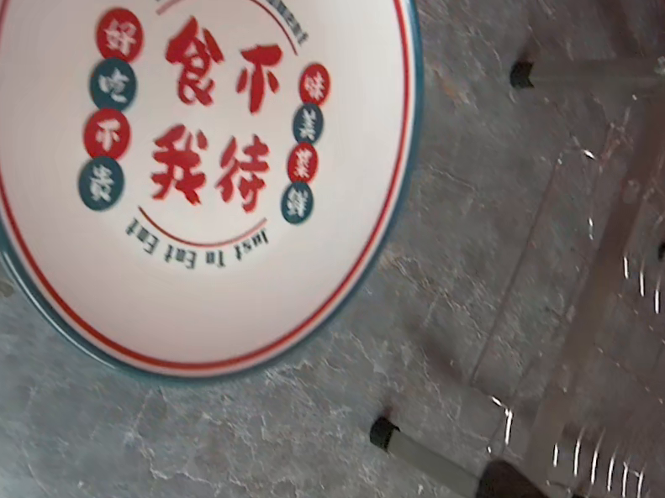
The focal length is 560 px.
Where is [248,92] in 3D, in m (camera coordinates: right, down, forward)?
(-0.035, -0.060, 0.228)

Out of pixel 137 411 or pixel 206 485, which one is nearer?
pixel 137 411

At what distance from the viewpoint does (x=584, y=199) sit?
500 millimetres

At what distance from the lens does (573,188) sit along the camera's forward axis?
19.01 inches

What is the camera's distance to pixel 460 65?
0.35m

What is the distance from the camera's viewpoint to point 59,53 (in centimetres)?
16.7

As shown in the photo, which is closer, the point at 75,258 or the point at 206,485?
the point at 75,258

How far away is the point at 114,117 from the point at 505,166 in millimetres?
291

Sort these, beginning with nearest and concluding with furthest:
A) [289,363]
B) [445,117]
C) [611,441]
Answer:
[289,363] → [445,117] → [611,441]

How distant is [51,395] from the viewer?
0.700 ft

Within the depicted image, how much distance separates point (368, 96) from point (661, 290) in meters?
0.49

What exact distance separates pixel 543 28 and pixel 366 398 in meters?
0.26

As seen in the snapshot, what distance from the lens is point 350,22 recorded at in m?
0.26

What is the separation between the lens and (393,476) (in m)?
0.39

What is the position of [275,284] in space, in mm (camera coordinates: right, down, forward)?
(-27, 14, 254)

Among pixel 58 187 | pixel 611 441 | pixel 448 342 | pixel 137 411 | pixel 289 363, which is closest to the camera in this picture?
pixel 58 187

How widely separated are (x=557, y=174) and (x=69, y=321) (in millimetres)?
383

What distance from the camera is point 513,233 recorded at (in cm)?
43.5

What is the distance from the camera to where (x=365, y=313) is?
1.118 ft

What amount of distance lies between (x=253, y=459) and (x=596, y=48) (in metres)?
0.37

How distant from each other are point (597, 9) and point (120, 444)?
16.85 inches

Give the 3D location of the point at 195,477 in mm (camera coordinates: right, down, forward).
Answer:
(-67, 101, 276)

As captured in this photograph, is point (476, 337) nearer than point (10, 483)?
No
